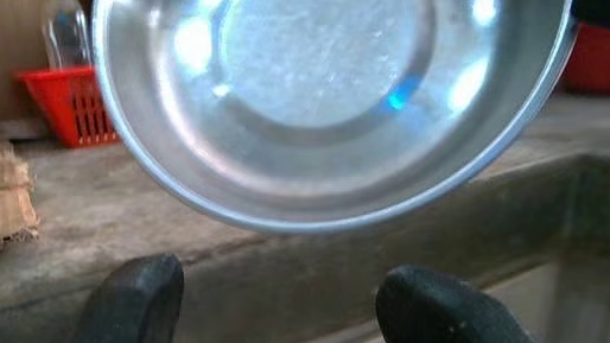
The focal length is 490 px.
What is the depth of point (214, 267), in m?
0.23
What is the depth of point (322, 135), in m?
0.20
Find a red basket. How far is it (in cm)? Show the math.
Location: (68, 94)
Edge pixels: (55, 70), (83, 146)
Size in pixels = √((83 − 55)² + (146 − 70)²) = 81 px
Real size ≈ 8.5 cm
Distance = focal length × real size / size in pixels = 490 × 8.5 / 81 = 51.4 cm
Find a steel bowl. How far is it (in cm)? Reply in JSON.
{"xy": [302, 90], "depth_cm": 19.4}
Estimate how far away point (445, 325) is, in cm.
7.5
